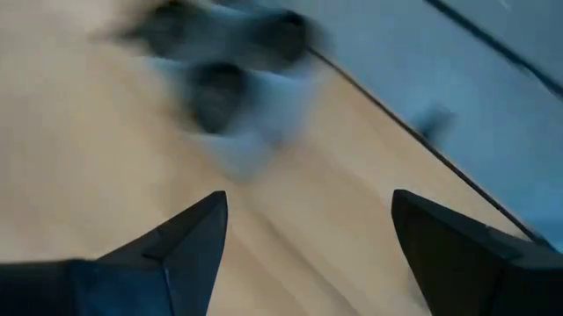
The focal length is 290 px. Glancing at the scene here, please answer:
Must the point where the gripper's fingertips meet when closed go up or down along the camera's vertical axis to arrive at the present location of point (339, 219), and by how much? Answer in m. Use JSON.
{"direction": "down", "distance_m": 0.052}

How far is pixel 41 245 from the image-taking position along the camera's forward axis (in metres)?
0.341

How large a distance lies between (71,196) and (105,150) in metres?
0.069

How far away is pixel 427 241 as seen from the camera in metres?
0.084

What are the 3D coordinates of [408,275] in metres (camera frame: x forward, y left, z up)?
(0.308, -0.139, -0.129)

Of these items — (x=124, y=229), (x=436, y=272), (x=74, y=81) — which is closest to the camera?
(x=436, y=272)

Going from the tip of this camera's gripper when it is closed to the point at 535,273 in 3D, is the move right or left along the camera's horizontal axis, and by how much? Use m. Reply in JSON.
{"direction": "right", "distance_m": 0.038}

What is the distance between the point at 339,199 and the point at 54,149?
36.9 centimetres

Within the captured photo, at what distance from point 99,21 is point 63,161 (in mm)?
216

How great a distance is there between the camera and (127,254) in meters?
0.061

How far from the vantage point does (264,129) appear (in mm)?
343

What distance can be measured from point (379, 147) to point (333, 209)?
0.307 feet

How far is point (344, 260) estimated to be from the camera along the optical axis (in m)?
0.310

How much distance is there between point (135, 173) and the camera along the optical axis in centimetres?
36.7

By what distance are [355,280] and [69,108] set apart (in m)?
0.426

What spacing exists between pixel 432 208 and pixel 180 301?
76 mm

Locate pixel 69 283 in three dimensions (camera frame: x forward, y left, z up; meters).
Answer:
(0.037, 0.028, -0.017)

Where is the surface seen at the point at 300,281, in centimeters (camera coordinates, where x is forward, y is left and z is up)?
(34.3, -2.5, -15.1)

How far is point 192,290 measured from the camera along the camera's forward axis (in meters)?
0.076

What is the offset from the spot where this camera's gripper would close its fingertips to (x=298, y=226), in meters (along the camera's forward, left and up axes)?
(0.208, -0.010, -0.060)

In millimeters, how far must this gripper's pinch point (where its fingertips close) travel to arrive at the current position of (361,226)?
233

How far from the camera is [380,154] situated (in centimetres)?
34.1

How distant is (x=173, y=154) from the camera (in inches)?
14.79

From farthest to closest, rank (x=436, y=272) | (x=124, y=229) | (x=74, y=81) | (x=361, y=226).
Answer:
(x=74, y=81), (x=124, y=229), (x=361, y=226), (x=436, y=272)

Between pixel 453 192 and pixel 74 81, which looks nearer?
pixel 453 192

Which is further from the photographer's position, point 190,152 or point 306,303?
point 190,152
